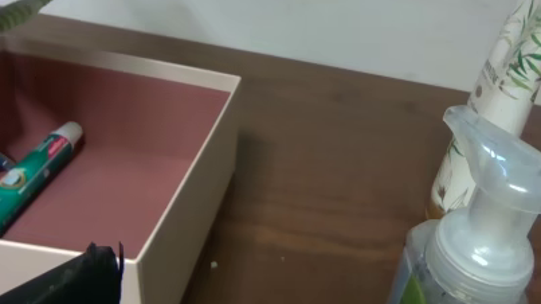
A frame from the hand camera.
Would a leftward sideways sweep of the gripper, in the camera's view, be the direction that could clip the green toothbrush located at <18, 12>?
yes

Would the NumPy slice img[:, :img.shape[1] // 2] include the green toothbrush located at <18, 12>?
yes

